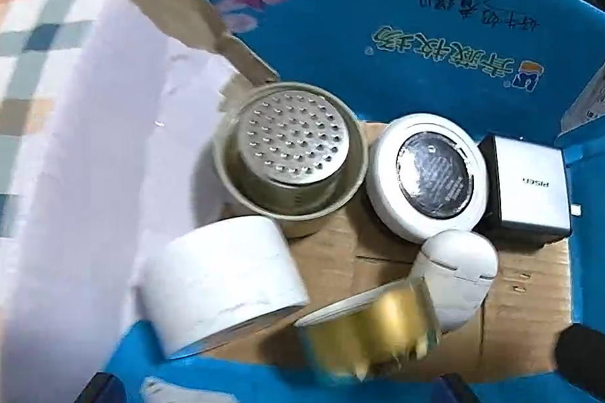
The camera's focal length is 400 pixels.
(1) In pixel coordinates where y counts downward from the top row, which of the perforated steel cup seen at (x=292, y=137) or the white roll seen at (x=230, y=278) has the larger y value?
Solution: The white roll
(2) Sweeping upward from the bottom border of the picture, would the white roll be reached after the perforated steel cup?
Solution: No
